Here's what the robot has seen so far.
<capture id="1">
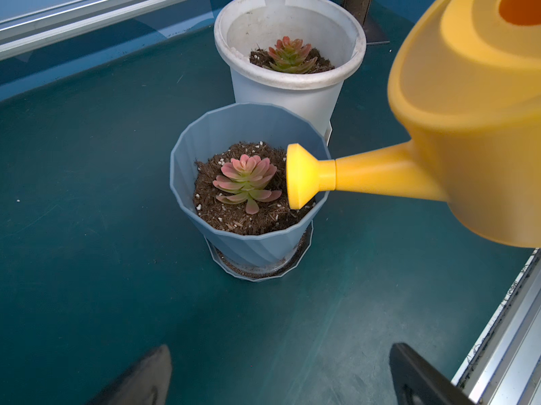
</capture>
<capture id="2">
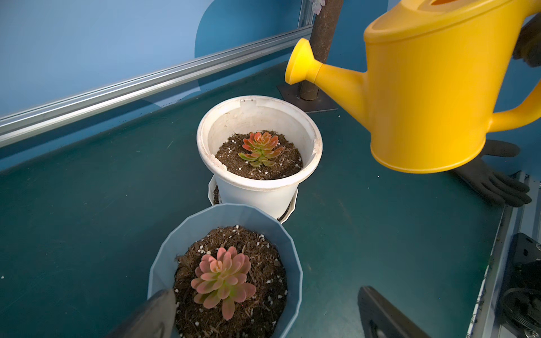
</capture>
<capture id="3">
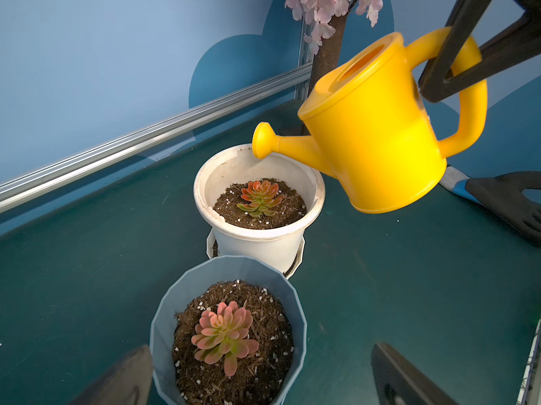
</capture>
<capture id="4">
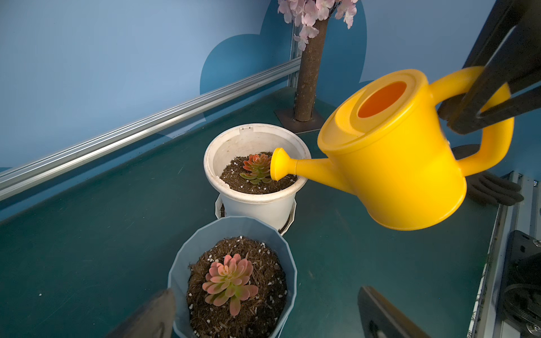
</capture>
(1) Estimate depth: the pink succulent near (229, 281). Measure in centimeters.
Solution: Approximately 22.0 cm
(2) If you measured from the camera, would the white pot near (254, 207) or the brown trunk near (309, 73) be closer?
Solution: The white pot
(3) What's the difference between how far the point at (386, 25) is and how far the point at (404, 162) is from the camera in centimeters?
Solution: Approximately 34.5 cm
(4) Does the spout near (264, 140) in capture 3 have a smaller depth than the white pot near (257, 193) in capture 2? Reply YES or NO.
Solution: NO
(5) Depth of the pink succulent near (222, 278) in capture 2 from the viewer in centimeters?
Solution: Approximately 18.7 cm
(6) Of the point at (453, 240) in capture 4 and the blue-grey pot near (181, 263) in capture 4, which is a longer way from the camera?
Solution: The point at (453, 240) in capture 4
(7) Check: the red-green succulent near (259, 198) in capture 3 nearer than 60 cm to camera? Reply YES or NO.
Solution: YES
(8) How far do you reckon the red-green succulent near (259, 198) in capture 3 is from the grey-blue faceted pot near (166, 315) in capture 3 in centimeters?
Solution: Approximately 16.9 cm
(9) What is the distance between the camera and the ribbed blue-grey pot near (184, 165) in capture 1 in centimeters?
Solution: Approximately 21.4 cm
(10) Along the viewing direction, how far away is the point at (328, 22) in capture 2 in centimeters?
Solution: Approximately 41.3 cm
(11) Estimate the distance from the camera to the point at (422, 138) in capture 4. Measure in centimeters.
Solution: Approximately 14.5 cm
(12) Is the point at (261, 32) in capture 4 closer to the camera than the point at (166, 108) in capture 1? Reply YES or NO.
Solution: NO
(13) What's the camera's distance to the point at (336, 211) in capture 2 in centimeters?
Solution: Approximately 36.3 cm
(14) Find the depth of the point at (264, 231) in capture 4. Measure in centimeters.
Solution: Approximately 25.0 cm
